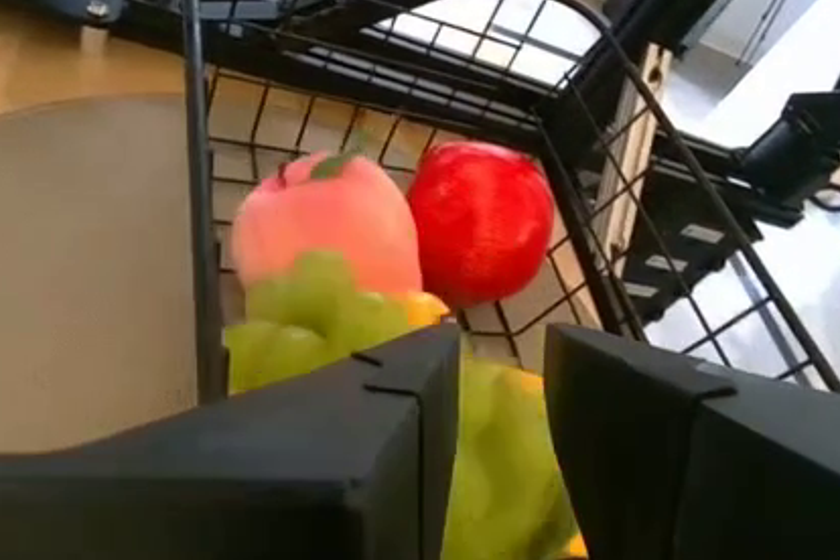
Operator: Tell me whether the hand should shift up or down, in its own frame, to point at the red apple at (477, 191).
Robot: Down
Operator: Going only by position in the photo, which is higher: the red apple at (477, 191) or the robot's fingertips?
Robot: The red apple at (477, 191)
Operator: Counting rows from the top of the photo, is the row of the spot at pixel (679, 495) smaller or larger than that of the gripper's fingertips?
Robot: Larger
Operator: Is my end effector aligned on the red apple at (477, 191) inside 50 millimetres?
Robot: Yes
